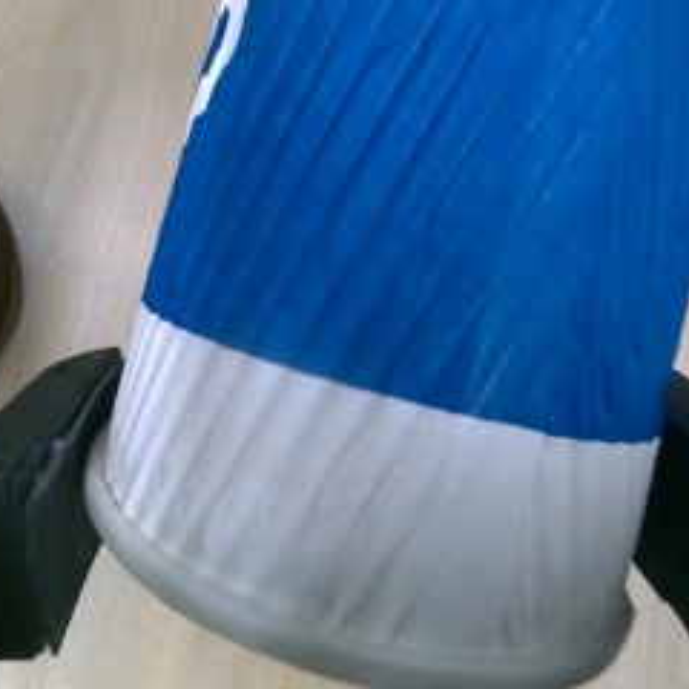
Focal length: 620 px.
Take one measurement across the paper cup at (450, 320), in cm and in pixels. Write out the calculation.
Physical span ≈ 5.5 cm
Endpoints: (157, 259), (671, 367)
Span in the image = √((671 − 157)² + (367 − 259)²) = 525 px
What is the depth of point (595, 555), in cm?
6.3
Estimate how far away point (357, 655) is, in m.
0.06
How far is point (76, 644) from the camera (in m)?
0.16
